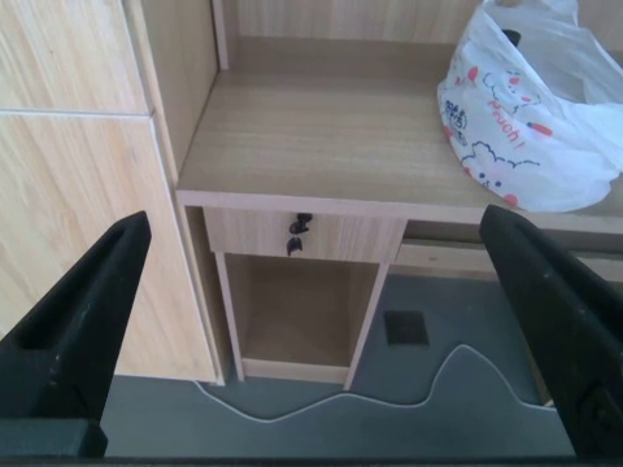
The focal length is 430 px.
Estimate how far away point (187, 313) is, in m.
0.761
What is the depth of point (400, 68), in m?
0.737
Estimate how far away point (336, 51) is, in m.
0.772
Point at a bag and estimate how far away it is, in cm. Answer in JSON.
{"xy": [547, 117], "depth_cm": 48.1}
